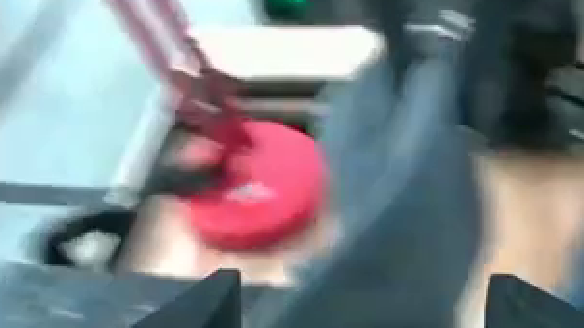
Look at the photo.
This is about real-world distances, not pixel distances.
The estimated distance from the spot at pixel column 98, row 60 to the spot at pixel column 212, row 311 is 97.1 inches.
Comparing the spot at pixel column 58, row 163 with the spot at pixel column 98, row 60, the object at greater depth is the spot at pixel column 98, row 60.
The spot at pixel column 212, row 311 lies at roughly 3.4 inches from the camera.
The spot at pixel column 232, row 213 appears at a camera distance of 22.5 inches.
Comparing the spot at pixel column 253, row 88 with the spot at pixel column 409, row 60, the nearer to the camera is the spot at pixel column 409, row 60.
The picture puts the spot at pixel column 534, row 251 at a depth of 20.5 inches.
